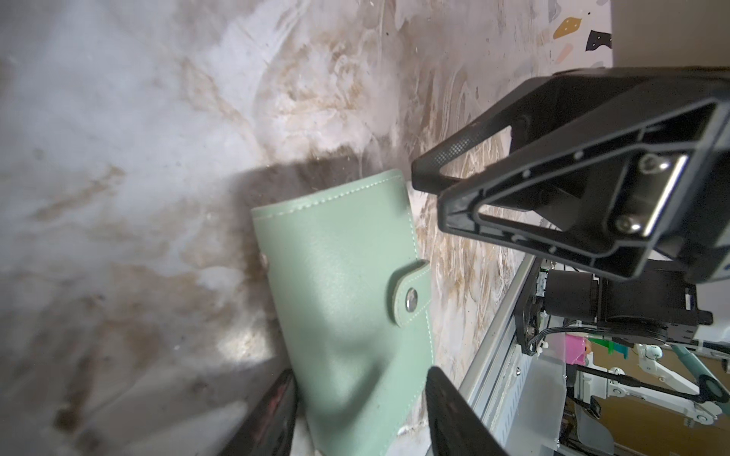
In this image, which is closer: the point at (x=254, y=122) or the point at (x=484, y=405)? Answer in a sentence. -> In the depth comparison of the point at (x=254, y=122) and the point at (x=484, y=405), the closer one is the point at (x=254, y=122).
How far are the point at (x=165, y=69) and the point at (x=591, y=233) from each other? Answer in a sentence. -> A straight line from the point at (x=165, y=69) to the point at (x=591, y=233) would be 154 mm long.
Judging from the image, how far is the point at (x=484, y=405) from the point at (x=254, y=122)? Answer in a sentence. -> The estimated distance from the point at (x=254, y=122) to the point at (x=484, y=405) is 300 mm.
So how far away from us is the point at (x=591, y=233) in this picture? Answer in a sentence. -> Measured from the camera, the point at (x=591, y=233) is 102 mm away.
Report the depth value at the point at (x=238, y=152). Answer in a sentence. -> The photo places the point at (x=238, y=152) at a depth of 82 mm.
From the camera, how far is the point at (x=306, y=277)? Answer in a sentence. -> From the viewpoint of this photo, the point at (x=306, y=277) is 79 mm away.
